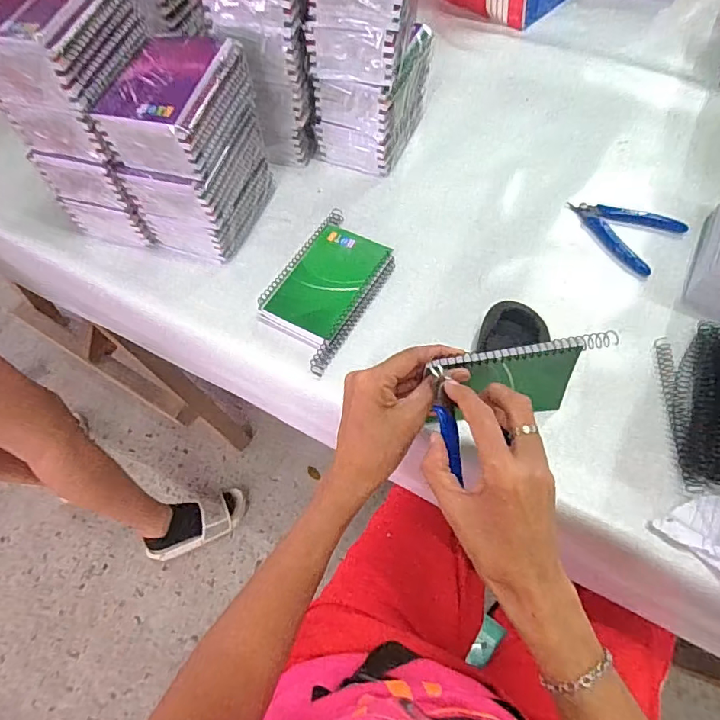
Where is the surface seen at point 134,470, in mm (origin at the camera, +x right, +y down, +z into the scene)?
(-561, 276, 1223)

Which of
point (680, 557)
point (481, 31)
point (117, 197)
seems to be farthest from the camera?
point (481, 31)

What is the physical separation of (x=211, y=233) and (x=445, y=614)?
499mm

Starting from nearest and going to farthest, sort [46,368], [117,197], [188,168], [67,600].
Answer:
[188,168], [117,197], [67,600], [46,368]

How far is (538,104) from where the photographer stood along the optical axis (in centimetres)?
63.7

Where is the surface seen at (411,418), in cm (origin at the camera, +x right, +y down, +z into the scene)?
(4.0, 4.5, 37.8)

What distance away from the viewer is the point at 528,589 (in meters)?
0.314

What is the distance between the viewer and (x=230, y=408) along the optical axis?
4.033 ft

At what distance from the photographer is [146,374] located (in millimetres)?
1098

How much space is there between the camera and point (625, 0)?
75.0 centimetres

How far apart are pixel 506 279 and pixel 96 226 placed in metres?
0.458

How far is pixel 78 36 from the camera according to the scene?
1.305 feet

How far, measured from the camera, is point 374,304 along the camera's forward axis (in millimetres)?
514

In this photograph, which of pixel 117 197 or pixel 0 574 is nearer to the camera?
pixel 117 197

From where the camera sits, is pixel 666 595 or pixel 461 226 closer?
pixel 666 595

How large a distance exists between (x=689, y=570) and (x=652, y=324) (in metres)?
0.227

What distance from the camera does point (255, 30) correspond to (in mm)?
473

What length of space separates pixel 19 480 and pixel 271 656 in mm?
1154

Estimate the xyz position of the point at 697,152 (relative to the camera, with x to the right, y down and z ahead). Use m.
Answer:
(0.405, -0.250, 0.590)

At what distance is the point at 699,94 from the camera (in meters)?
0.632

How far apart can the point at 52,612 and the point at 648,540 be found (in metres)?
1.211

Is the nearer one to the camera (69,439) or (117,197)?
(117,197)

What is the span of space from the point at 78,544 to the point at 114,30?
1.107 meters
